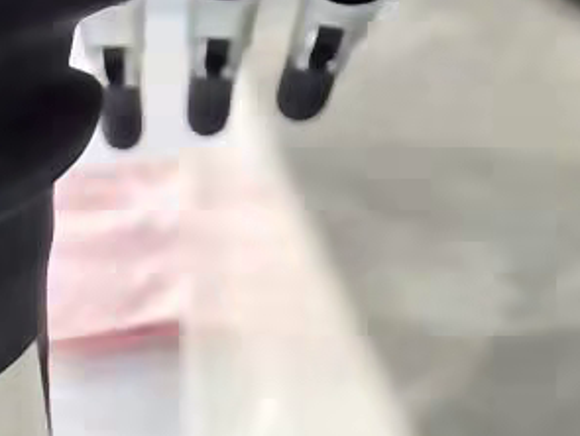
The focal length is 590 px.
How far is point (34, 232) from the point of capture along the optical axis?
6.4 cm

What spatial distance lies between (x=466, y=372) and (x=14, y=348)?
0.09m

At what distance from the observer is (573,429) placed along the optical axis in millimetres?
124

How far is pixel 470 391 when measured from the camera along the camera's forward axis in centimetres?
12.7

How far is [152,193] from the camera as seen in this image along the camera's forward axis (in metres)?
0.73

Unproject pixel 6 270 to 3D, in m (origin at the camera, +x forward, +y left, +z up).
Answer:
(0.061, 0.031, -0.006)

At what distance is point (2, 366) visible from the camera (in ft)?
0.22

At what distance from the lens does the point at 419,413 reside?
0.12m

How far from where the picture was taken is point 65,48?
5.9 centimetres

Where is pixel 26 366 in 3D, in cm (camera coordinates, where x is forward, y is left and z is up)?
(7.1, 3.3, -1.9)

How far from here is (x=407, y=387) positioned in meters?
0.13

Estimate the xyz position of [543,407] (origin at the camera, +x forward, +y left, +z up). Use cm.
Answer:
(12.6, -4.7, -3.6)

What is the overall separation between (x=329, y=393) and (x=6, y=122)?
90 mm

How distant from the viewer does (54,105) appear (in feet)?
0.19
